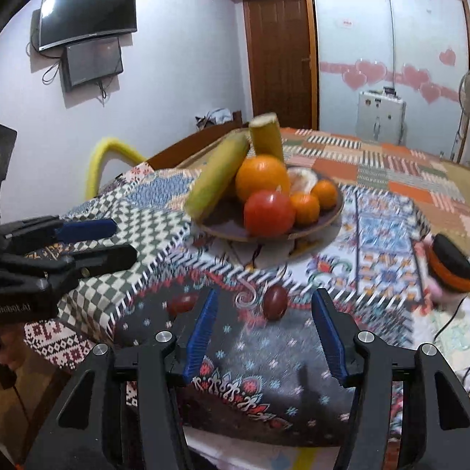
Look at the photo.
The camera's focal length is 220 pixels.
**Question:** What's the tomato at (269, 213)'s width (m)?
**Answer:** 0.048 m.

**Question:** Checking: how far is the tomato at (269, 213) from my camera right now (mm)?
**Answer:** 193 mm.

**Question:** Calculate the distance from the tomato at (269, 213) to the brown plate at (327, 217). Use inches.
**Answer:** 2.9 in.

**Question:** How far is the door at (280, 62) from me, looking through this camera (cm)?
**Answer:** 202.5 cm.

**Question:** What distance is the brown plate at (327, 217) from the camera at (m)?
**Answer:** 0.231 m.

